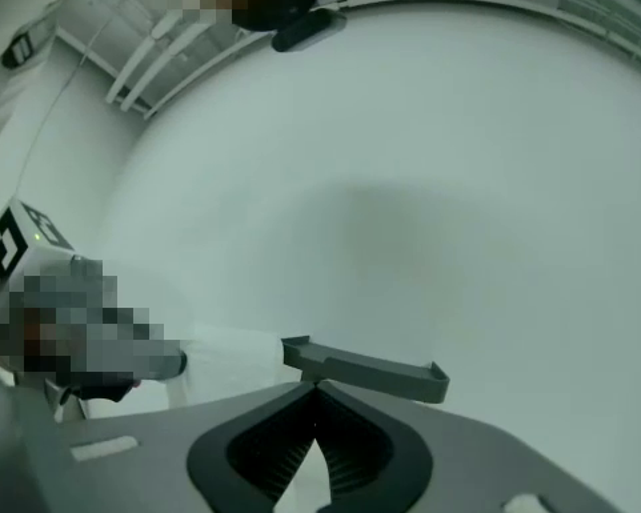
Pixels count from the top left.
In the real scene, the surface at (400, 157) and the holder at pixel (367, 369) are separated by 315 mm, point to point.
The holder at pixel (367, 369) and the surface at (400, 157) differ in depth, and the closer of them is the holder at pixel (367, 369).
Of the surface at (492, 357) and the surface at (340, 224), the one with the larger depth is the surface at (340, 224).
